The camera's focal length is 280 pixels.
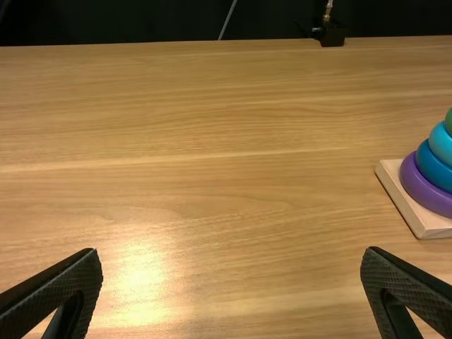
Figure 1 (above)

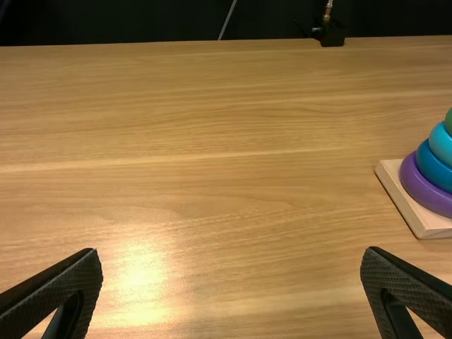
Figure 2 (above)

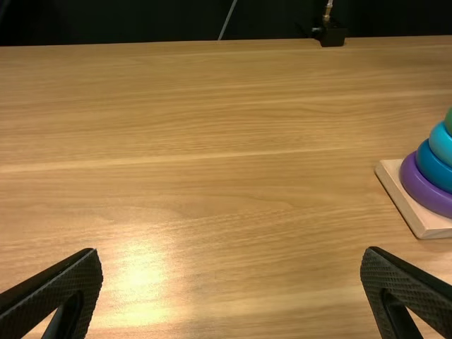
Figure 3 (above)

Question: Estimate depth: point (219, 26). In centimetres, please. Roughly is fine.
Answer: 57 cm

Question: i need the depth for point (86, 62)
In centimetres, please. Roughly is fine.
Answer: 48 cm

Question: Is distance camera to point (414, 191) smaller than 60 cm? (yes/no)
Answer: Yes

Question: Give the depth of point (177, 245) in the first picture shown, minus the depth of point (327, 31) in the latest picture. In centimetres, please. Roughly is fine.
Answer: -30 cm

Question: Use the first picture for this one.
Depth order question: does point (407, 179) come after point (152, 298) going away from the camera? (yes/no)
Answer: Yes

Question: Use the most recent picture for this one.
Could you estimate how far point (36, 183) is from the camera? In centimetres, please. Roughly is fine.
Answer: 28 cm

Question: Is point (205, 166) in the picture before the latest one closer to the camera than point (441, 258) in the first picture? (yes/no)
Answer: No

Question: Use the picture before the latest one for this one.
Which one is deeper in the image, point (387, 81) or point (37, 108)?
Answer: Point (387, 81)

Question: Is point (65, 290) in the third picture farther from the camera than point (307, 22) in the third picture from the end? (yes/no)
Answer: No

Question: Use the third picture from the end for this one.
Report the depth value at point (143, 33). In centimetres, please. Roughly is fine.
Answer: 57 cm

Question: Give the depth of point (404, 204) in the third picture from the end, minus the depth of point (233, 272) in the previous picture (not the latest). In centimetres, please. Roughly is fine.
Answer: 3 cm

